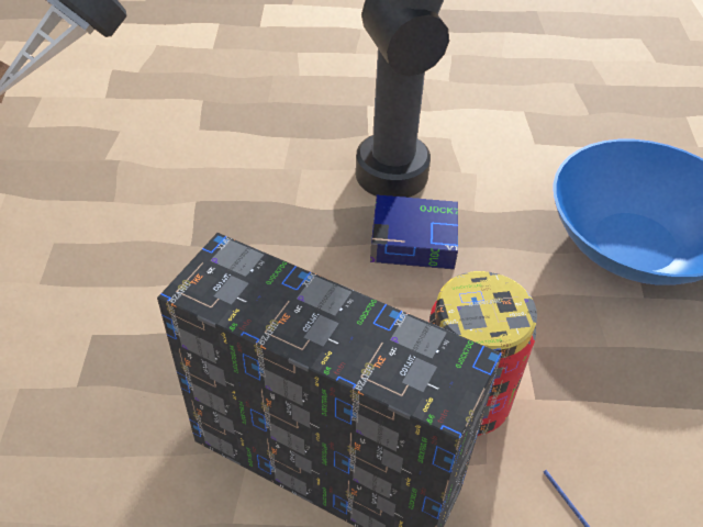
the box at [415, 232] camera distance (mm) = 720
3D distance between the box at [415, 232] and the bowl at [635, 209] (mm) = 242
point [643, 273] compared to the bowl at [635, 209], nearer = point [643, 273]
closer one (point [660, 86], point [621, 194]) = point [621, 194]
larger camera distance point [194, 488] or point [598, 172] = point [598, 172]
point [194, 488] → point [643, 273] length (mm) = 415
